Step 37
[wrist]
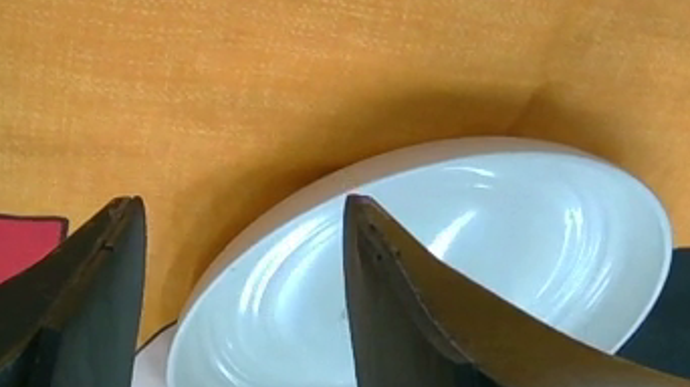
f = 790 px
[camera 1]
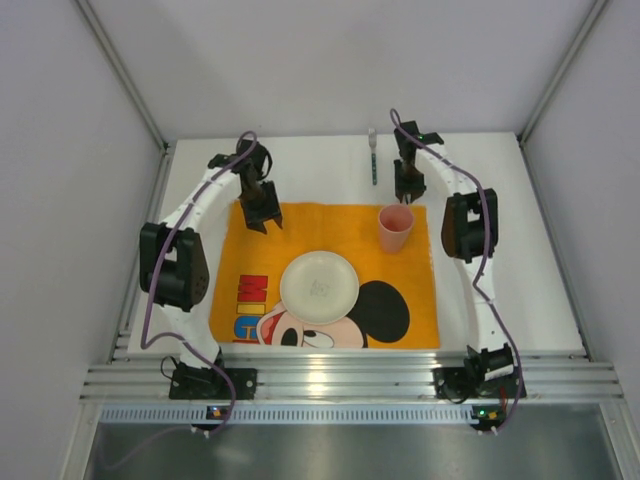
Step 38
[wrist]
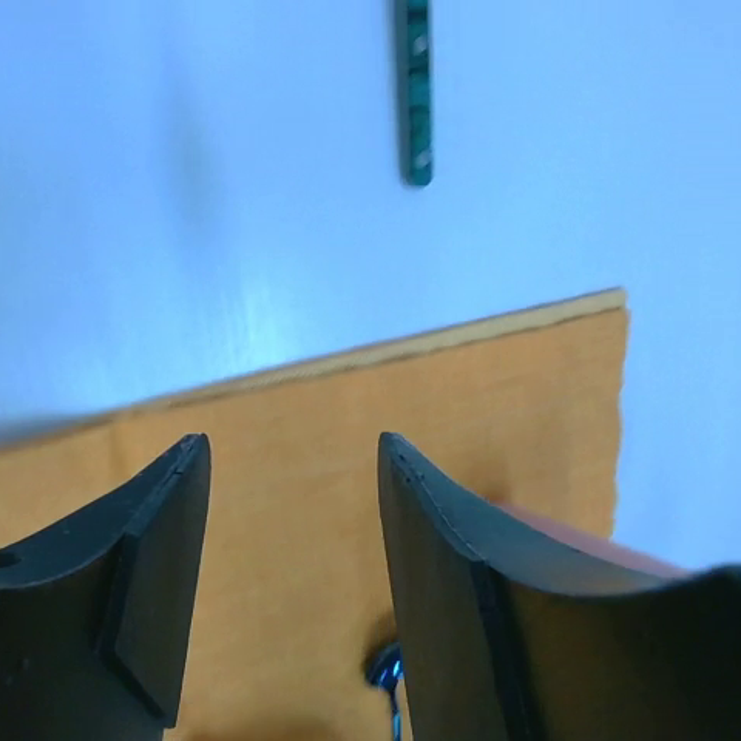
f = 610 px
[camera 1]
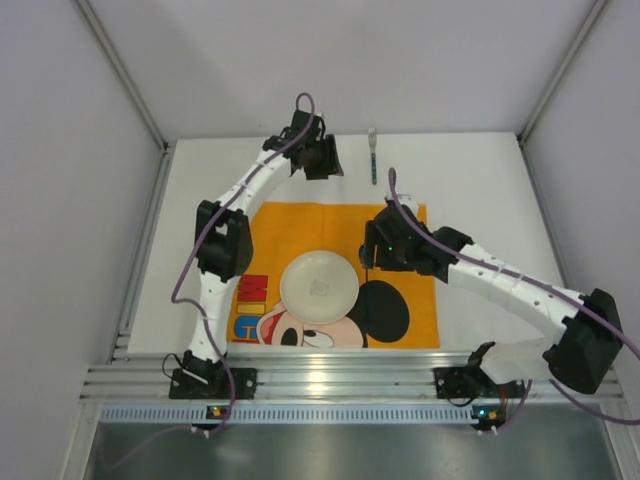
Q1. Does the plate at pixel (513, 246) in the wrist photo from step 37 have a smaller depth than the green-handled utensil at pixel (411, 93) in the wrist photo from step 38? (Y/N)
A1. N

